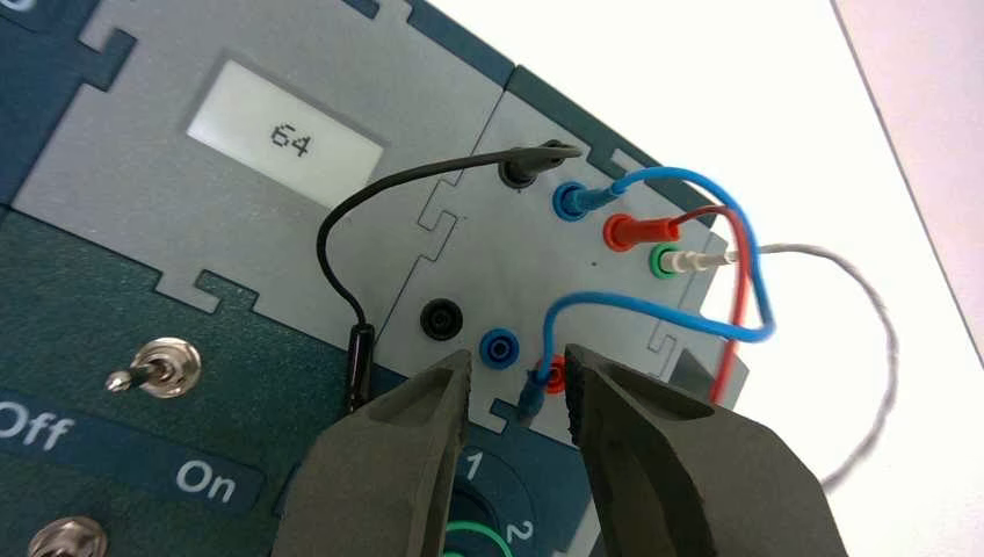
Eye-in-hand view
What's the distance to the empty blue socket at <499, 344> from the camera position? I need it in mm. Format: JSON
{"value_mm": 171}

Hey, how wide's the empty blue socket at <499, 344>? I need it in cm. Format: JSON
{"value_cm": 1.4}

